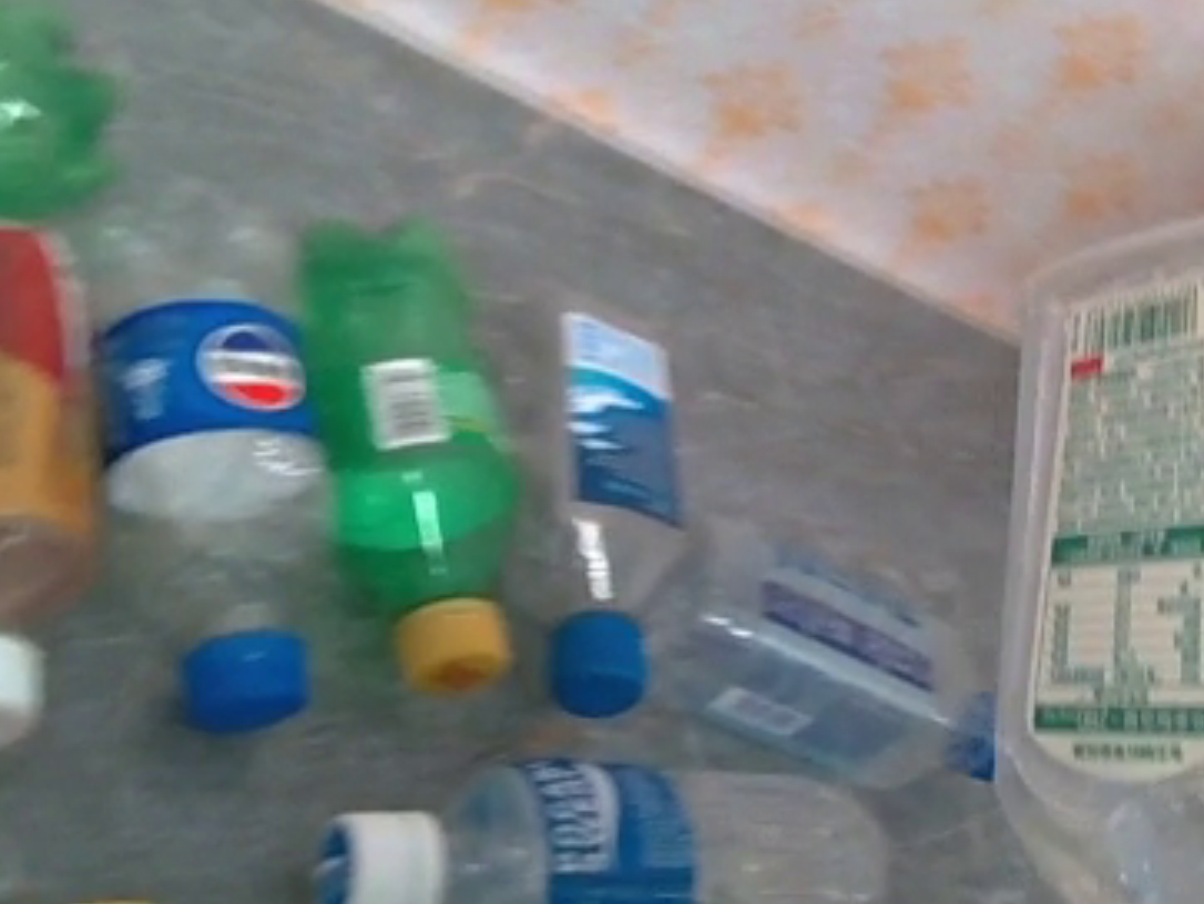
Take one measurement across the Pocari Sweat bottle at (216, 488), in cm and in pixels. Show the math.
Real size ~ 14.9 cm
Edges: (183, 207), (245, 728)
Size in the image = sqrt((245 - 183)**2 + (728 - 207)**2) = 525 px
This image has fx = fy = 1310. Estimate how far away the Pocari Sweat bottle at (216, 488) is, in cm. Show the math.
Distance = focal length * real size / size in the image = 1310 * 14.9 / 525 = 37.2 cm
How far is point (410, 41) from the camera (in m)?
0.597
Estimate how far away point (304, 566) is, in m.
0.356
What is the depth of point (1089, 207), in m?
0.791
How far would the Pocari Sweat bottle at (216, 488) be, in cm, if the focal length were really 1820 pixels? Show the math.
Distance = focal length * real size / size in the image = 1820 * 14.9 / 525 = 51.7 cm
